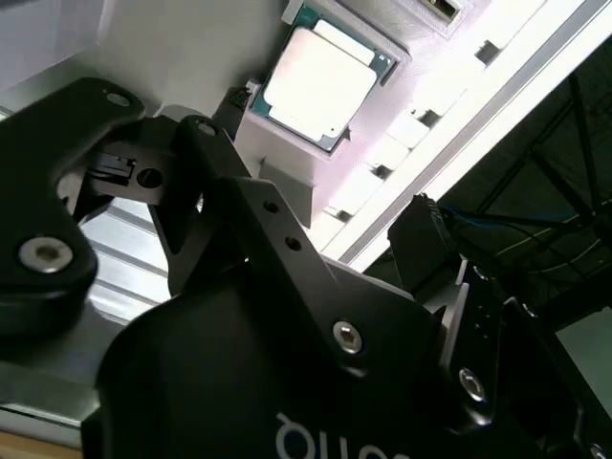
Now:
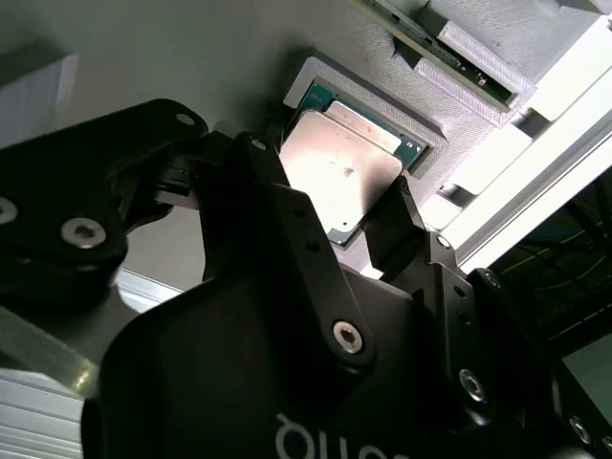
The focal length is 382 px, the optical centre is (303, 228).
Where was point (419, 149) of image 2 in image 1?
[389, 62]
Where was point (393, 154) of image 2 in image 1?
[368, 66]
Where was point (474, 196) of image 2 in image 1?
[440, 117]
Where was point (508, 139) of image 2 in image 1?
[465, 64]
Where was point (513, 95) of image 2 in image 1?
[457, 11]
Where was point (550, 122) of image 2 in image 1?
[499, 50]
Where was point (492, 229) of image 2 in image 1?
[456, 150]
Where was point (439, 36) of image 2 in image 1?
out of view
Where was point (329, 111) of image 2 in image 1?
[316, 28]
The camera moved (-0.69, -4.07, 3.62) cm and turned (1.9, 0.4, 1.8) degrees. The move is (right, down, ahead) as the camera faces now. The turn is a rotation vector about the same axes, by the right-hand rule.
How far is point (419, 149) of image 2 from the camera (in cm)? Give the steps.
In image 1: (389, 62)
Lens distortion: small
With the camera's turn undone = (389, 62) rotated by (-1.9, -0.4, -1.8) degrees = (380, 75)
Disparity in y = 75 - 149 = -74 px
Pixels from centre = 75 - 228 = -153 px
Depth = (focal length · move down - pixels from centre · move ahead) / disparity = (382 · (-4.07) - (-153) · 3.62) / (-74) = (-1554.74 - (-553.86)) / (-74) = -1000.88 / (-74) = 13.5 cm
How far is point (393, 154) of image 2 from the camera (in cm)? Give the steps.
In image 1: (368, 66)
Lens distortion: small
With the camera's turn undone = (368, 66) rotated by (-1.9, -0.4, -1.8) degrees = (360, 79)
Disparity in y = 79 - 154 = -75 px
Pixels from centre = 79 - 228 = -149 px
Depth = (focal length · move down - pixels from centre · move ahead) / disparity = (382 · (-4.07) - (-149) · 3.62) / (-75) = (-1554.74 - (-539.38)) / (-75) = -1015.36 / (-75) = 13.5 cm
